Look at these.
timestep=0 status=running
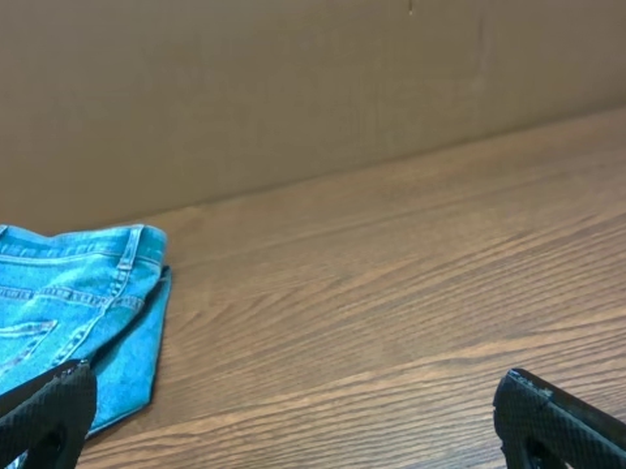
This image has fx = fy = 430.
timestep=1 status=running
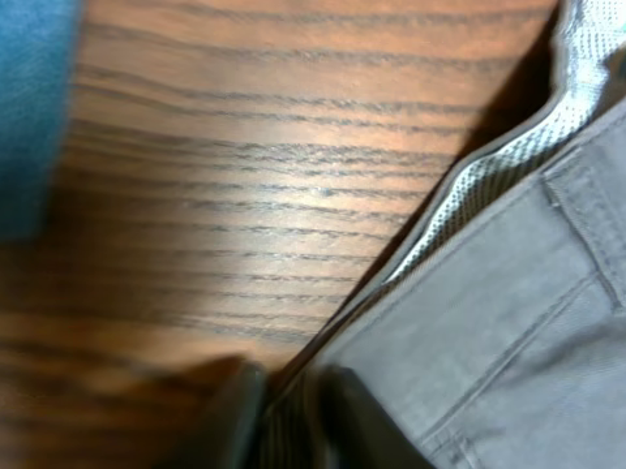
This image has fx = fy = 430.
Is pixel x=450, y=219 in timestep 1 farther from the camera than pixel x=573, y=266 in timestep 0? No
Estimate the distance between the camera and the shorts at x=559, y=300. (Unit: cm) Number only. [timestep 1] 10.9
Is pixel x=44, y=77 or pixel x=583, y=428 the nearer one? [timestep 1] pixel x=44, y=77
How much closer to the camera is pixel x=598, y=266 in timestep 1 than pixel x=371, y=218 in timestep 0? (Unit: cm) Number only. 38.7
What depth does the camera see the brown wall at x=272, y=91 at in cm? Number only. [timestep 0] 55.0
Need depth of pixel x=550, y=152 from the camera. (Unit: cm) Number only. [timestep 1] 11.3
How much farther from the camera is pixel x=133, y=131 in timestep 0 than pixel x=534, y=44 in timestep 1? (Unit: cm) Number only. 42.9
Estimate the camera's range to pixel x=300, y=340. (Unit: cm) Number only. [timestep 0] 34.4
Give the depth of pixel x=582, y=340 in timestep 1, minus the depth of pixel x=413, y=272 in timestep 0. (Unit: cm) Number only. -28.6
